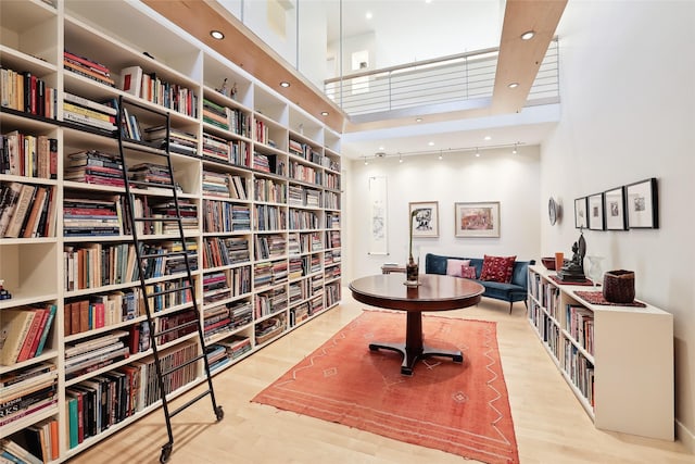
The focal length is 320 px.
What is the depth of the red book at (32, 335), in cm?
164.0
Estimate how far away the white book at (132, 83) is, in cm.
221.9
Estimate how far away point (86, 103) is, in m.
1.925
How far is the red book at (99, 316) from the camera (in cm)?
192.8
